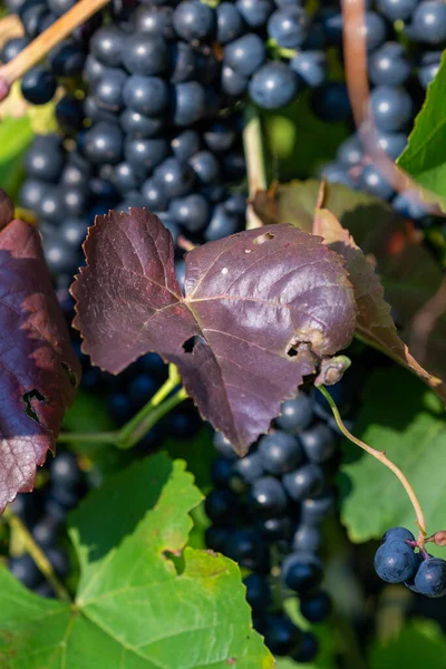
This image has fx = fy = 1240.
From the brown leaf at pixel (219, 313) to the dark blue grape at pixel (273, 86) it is 12 centimeters.
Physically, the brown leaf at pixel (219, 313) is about 8 centimeters in length.
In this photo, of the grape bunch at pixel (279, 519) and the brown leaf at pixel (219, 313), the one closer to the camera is the brown leaf.
